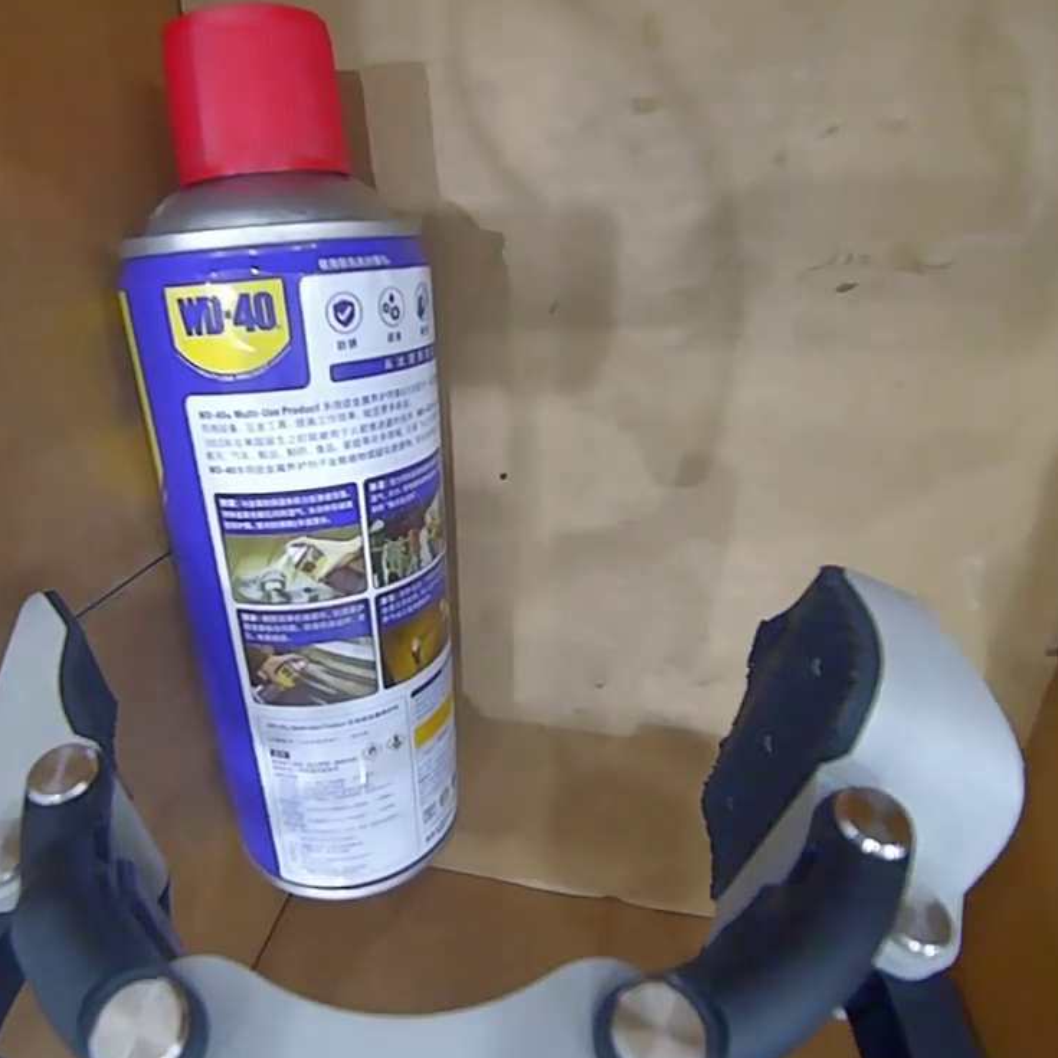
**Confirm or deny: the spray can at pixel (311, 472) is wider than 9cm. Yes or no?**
No

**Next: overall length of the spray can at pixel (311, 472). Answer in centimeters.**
19.2

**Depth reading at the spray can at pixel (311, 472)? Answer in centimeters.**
13.0

